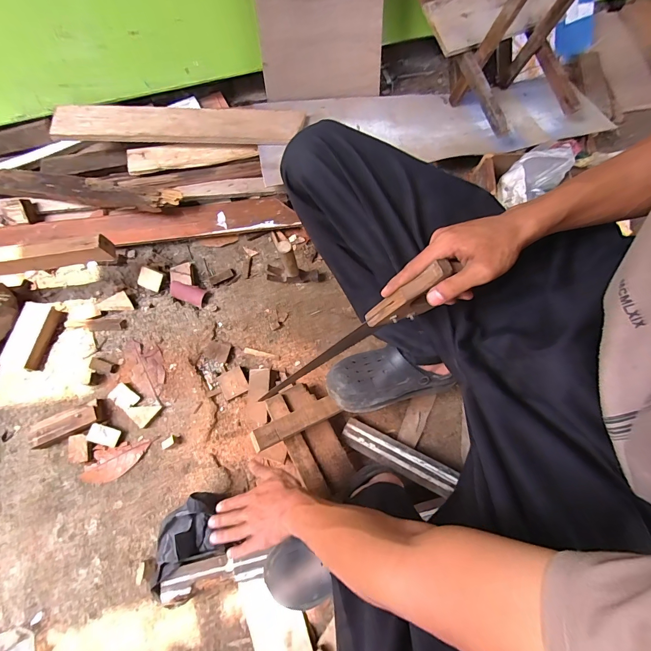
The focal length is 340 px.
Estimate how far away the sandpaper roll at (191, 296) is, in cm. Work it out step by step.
Endpoints: (169, 286), (206, 300)
True size ≈ 10.0 cm
Size in the image = √((206 - 169)² + (300 - 286)²) = 40 px
Distance from the camera = focal length × true size / size in the image = 340 × 10.0 / 40 = 85.0 cm
